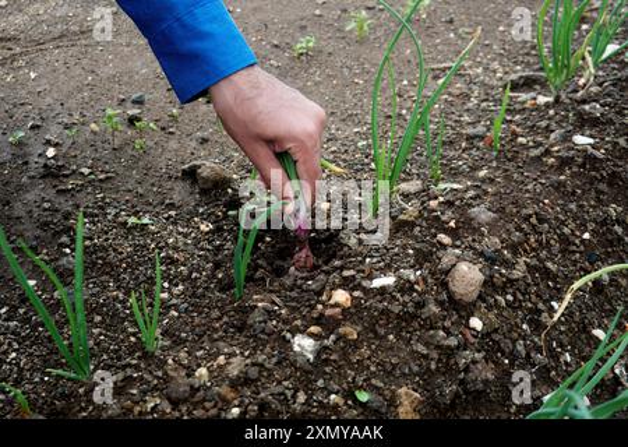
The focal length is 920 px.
Give me the depth of the young green sprout at 150,316. Measure in cm.

Along the camera's viewing axis, the young green sprout at 150,316 is 83.9 cm out.

how far away is the spot at 204,369 from the camera in this shot
Measure in cm.

The spot at 204,369 appears at a camera distance of 77.7 cm.

From this vantage point, how far off is the small stone at 465,282 (cm)?

The distance between the lens and the small stone at 465,282 is 82.2 cm.

Please give distance of the young green sprout at 150,316 from the small stone at 465,282. Measure in cm.

As the crow flies, the young green sprout at 150,316 to the small stone at 465,282 is 28.6 cm.

Give me the range from the camera to the spot at 332,186. Measure in cm.

The distance from the camera to the spot at 332,186 is 96.5 cm.

